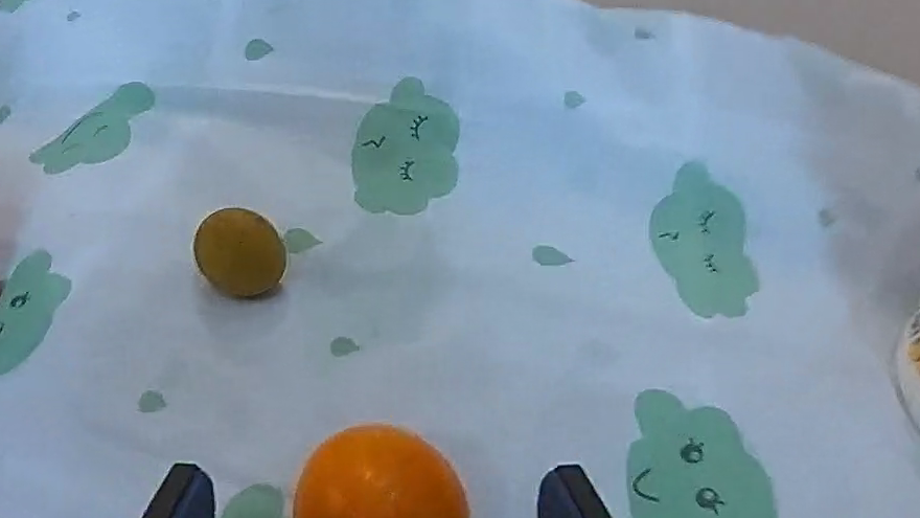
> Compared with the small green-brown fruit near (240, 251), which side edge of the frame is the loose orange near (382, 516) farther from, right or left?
left
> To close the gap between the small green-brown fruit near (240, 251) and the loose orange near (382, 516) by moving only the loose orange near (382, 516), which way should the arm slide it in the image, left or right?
left
